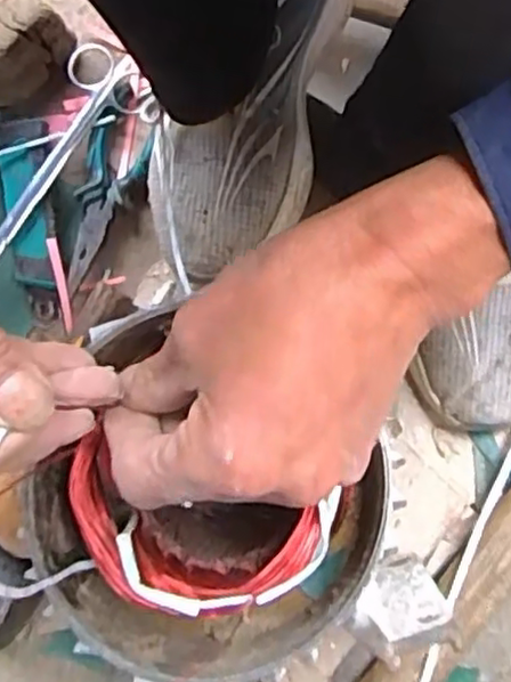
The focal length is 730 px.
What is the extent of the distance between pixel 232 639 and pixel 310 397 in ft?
0.553

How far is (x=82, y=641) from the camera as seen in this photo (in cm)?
32.6

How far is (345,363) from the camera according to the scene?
0.236 m

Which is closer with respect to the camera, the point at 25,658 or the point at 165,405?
the point at 165,405

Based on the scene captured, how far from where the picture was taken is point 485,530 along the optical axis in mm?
453

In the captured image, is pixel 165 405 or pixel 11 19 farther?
pixel 11 19

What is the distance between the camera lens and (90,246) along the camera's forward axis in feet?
1.664

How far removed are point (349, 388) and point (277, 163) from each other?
24.1 centimetres

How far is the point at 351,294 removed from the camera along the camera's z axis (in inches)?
9.13

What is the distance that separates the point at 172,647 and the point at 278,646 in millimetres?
54

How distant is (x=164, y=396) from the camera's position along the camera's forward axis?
0.925 ft

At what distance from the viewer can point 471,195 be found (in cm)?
22.6

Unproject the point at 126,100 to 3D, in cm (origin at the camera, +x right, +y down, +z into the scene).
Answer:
(-9.3, -17.6, 52.1)

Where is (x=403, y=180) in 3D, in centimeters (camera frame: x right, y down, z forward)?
(4.9, -5.3, 23.3)

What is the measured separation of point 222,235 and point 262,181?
0.133ft

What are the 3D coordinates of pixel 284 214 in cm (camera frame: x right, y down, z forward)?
(1.9, -8.2, 45.9)

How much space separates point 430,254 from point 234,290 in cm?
6.6

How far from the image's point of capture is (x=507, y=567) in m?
0.449

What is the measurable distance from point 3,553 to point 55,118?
0.939 feet

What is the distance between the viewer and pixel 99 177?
1.676ft
